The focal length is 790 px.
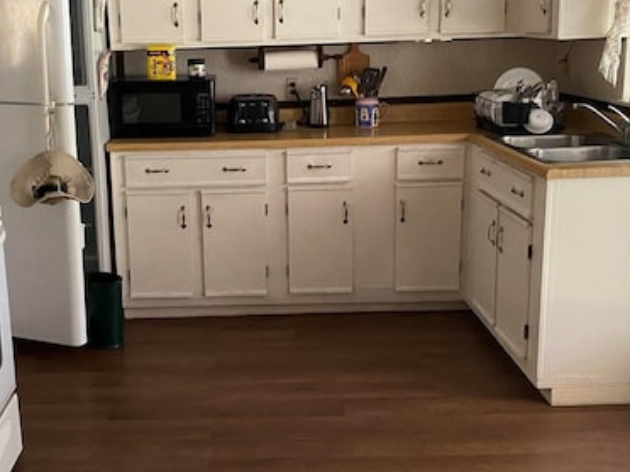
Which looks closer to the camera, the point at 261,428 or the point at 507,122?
the point at 261,428

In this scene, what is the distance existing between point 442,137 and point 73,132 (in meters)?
1.81

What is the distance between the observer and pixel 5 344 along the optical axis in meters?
2.63

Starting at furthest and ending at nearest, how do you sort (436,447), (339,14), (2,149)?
(339,14), (2,149), (436,447)

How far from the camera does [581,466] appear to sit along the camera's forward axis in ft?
9.35

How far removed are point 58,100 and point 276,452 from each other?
1.74 m

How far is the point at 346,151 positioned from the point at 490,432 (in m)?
1.57

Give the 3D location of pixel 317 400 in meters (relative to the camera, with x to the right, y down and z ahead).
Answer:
(0.01, 0.67, 3.29)

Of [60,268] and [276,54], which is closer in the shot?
[60,268]

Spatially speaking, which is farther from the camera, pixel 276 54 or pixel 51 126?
pixel 276 54

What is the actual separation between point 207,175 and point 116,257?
644 millimetres

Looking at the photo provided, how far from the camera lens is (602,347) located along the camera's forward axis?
325cm

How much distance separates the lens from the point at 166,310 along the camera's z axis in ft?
13.6

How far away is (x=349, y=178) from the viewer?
4037 mm

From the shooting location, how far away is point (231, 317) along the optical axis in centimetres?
419

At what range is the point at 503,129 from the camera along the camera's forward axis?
3.94 meters

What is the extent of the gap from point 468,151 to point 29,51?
215 centimetres

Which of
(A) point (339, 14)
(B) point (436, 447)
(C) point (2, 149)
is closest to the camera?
(B) point (436, 447)

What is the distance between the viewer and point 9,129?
3444 millimetres

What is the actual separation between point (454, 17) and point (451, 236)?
1.14m

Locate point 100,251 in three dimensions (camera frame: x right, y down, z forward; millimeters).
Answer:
(-1074, 78, 3902)

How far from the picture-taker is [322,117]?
4.36 m

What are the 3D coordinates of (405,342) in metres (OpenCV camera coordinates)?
(0.42, 0.51, 3.89)
